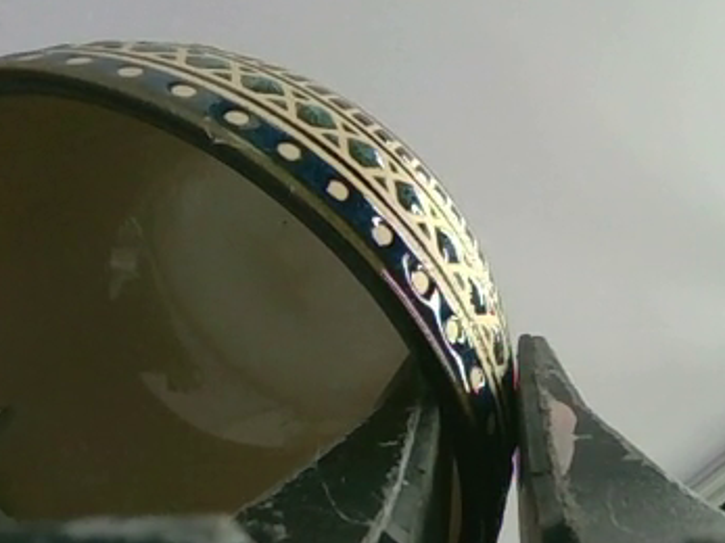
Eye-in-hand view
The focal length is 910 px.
- Measure the surface at (178,443) to the surface at (82,157), straight line. [cm]
- Close to 5.9 cm.
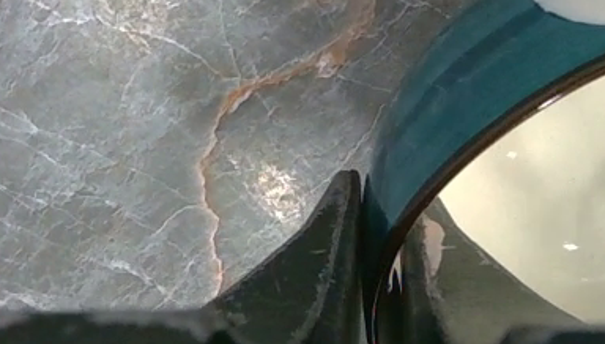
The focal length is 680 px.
- Measure the surface at (254,239) to the surface at (500,44), straight line. [cm]
- Close to 11.2 cm.
